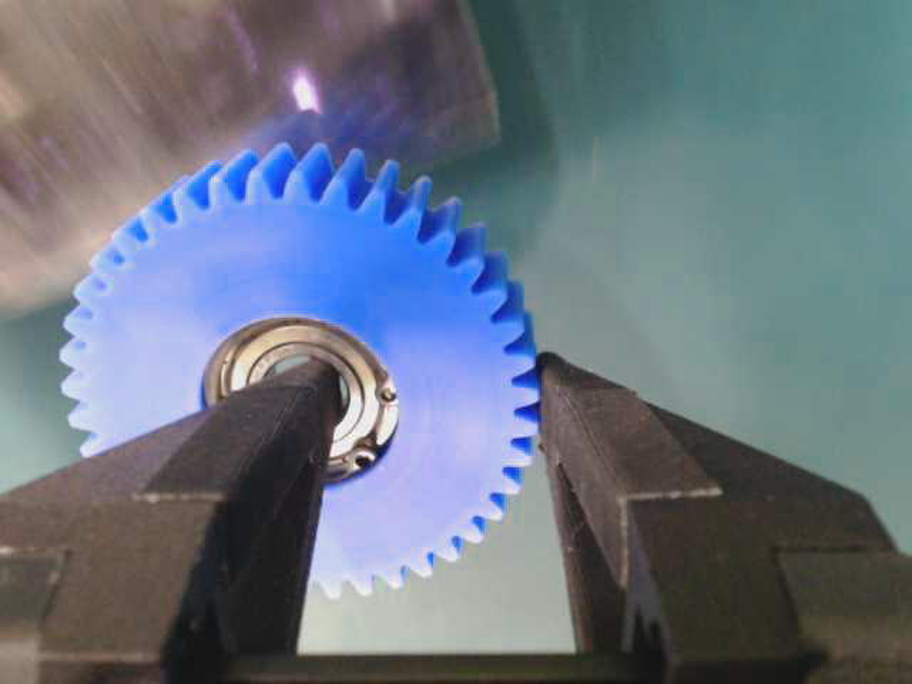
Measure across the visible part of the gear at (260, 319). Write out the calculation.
Real size ≈ 7.9 cm
Edges: (114, 235), (520, 468)
Size in the image = √((520 − 114)² + (468 − 235)²) = 468 px
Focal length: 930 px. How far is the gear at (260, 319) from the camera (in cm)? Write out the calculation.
Depth = focal length × real size ÷ size in the image = 930 × 7.9 ÷ 468 = 15.7 cm
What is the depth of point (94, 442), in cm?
16.6
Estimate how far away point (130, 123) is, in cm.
20.1
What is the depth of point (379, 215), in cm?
14.7
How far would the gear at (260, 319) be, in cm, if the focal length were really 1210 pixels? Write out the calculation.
Depth = focal length × real size ÷ size in the image = 1210 × 7.9 ÷ 468 = 20.4 cm
